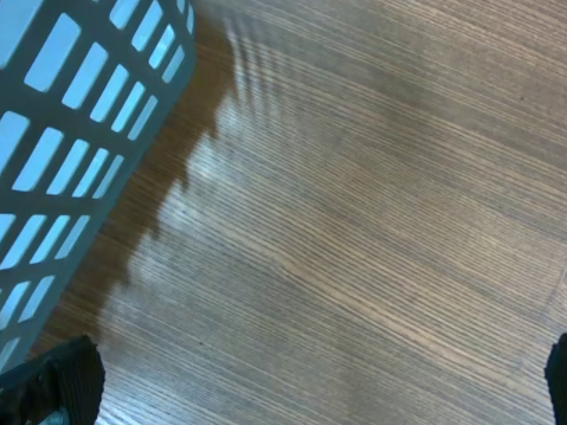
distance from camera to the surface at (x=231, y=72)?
12 in.
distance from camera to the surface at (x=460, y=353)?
11 in.
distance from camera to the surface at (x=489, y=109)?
11 in.
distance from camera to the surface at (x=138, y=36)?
8 in.
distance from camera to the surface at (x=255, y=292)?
11 in.
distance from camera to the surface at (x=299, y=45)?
12 in.
